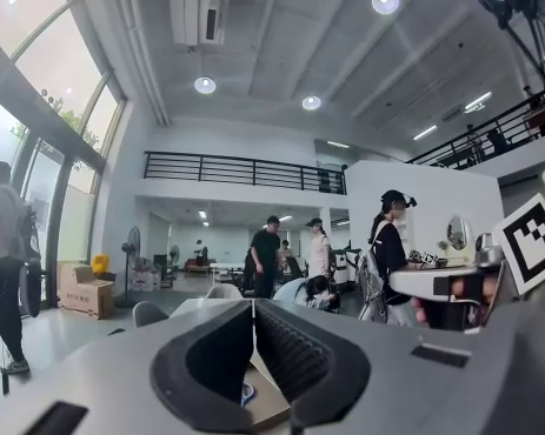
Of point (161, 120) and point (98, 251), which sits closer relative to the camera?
point (98, 251)

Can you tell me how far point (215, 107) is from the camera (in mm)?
4666

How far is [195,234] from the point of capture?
21.194 feet

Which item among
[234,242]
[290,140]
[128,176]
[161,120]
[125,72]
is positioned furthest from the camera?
[234,242]

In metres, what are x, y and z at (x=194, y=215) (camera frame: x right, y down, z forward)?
(-2.827, -0.052, 6.094)

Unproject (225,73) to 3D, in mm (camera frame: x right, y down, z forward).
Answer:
(-1213, -4053, 4002)

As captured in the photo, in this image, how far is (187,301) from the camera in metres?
1.11

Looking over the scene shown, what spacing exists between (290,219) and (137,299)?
5195 millimetres

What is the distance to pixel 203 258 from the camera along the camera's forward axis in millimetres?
6339

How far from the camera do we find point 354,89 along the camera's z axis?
15.522 feet

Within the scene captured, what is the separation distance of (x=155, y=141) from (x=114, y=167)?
1.83 metres

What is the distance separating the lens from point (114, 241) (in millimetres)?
2809

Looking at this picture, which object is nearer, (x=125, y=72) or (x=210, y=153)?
(x=125, y=72)

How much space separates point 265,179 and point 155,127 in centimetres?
358.9

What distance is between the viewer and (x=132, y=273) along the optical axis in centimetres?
317.0

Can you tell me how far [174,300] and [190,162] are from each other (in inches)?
134.59

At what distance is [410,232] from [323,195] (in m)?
2.52

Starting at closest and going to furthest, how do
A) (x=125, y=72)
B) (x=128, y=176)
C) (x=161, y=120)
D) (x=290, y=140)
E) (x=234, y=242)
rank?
(x=125, y=72) < (x=128, y=176) < (x=161, y=120) < (x=290, y=140) < (x=234, y=242)

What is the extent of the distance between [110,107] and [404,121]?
9.38 metres

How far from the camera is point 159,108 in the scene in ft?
12.00

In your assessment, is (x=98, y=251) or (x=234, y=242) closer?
(x=98, y=251)

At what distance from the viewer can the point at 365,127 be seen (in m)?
6.35

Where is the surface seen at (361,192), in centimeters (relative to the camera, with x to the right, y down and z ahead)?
(253.0, -69.4, 480.7)
